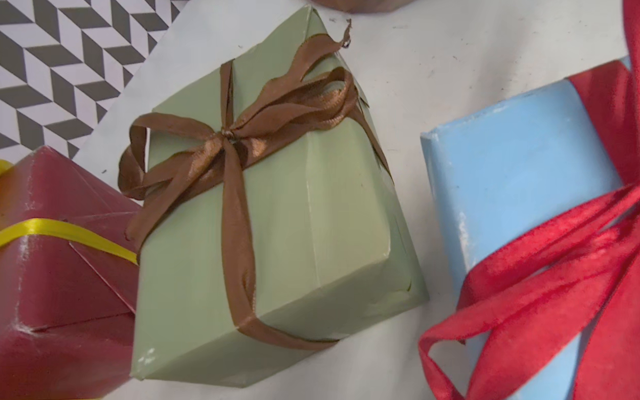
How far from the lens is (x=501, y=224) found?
0.347 feet

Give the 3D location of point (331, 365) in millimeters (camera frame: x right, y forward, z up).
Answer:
(6, 188, -88)

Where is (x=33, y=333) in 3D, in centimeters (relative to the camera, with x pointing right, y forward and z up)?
(-13.2, 19.4, -6.2)

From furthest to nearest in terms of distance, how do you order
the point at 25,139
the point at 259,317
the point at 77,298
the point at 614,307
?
1. the point at 25,139
2. the point at 77,298
3. the point at 259,317
4. the point at 614,307

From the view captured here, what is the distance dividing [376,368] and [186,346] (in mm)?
91

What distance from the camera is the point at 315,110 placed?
171mm

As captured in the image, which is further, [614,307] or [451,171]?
[451,171]

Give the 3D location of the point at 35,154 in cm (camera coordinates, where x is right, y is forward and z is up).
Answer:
(-16.8, 26.4, 2.3)

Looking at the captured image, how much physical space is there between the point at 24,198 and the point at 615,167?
298 mm

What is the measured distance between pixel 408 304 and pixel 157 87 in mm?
373

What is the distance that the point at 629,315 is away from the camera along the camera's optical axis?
76 millimetres

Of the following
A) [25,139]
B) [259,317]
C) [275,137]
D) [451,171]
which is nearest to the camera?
[451,171]

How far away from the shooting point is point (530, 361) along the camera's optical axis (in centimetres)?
8.3

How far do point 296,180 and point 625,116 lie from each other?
0.14 metres

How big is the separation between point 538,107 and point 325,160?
0.311ft

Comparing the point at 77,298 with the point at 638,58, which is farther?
the point at 77,298

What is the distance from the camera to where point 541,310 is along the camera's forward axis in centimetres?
8.6

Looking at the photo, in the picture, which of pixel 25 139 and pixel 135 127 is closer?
pixel 135 127

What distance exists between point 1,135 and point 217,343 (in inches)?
14.63

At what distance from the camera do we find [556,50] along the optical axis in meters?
0.22

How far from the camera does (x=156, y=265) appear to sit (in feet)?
0.63

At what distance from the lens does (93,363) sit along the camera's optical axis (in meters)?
0.22

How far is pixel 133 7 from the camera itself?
1.561 feet
